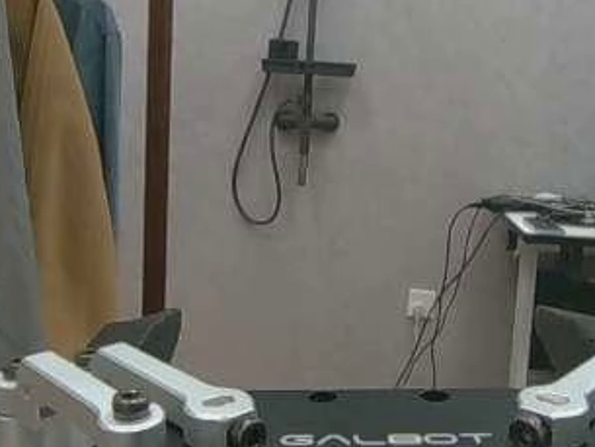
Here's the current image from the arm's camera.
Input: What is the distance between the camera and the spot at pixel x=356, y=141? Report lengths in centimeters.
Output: about 225.6cm
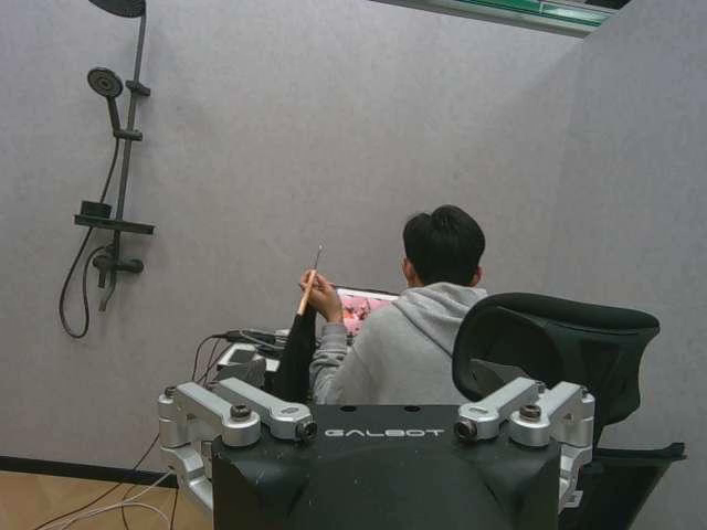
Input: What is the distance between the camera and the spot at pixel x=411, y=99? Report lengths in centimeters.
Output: about 173.2cm
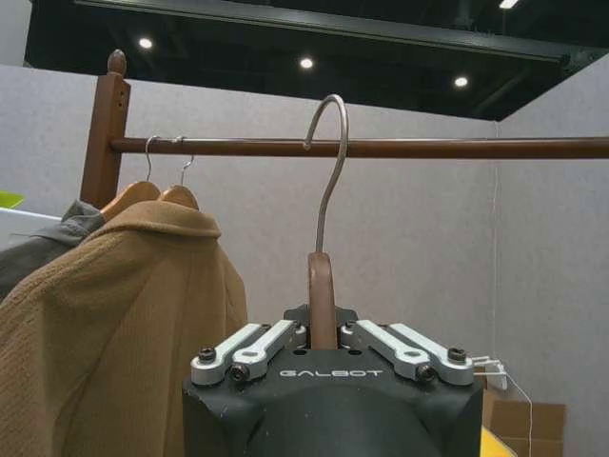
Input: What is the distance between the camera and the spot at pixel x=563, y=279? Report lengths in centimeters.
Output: about 156.6cm
